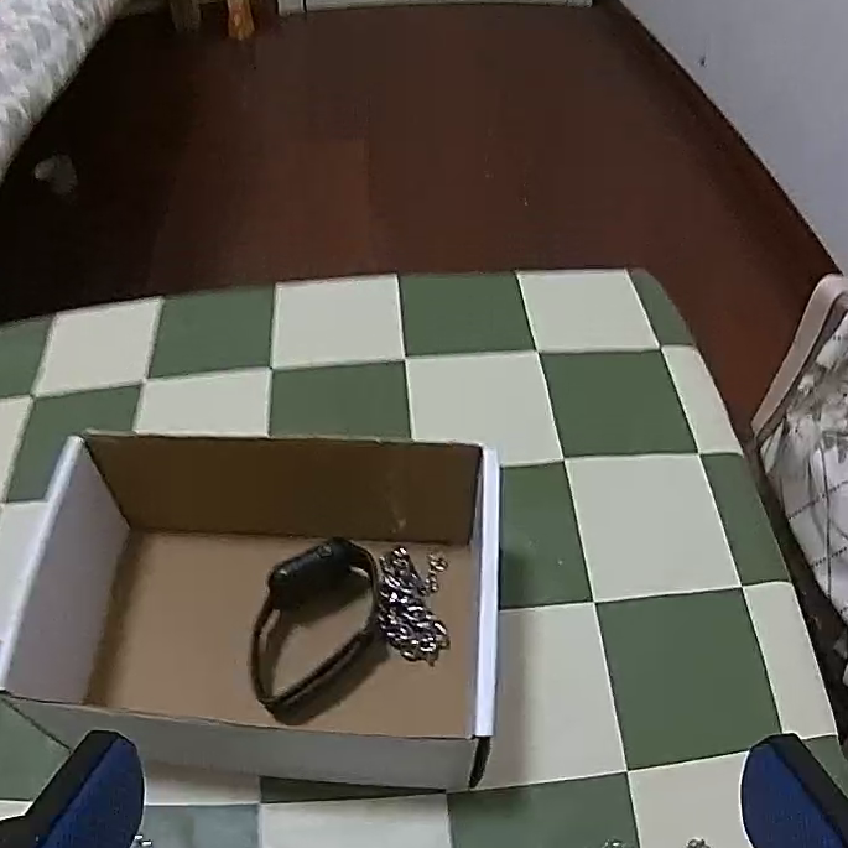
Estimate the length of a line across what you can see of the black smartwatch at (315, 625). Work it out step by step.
Actual span ≈ 7.0 cm
Edges: (315, 547), (315, 711)
Span in the image = 711 - 547 = 164 px
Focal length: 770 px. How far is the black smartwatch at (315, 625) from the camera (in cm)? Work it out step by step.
Depth = focal length · actual span / span in the image = 770 · 7.0 / 164 = 32.9 cm
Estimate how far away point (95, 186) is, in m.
1.339
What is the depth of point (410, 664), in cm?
33.0
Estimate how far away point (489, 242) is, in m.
1.222
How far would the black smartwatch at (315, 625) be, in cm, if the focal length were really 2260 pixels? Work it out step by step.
Depth = focal length · actual span / span in the image = 2260 · 7.0 / 164 = 96.5 cm
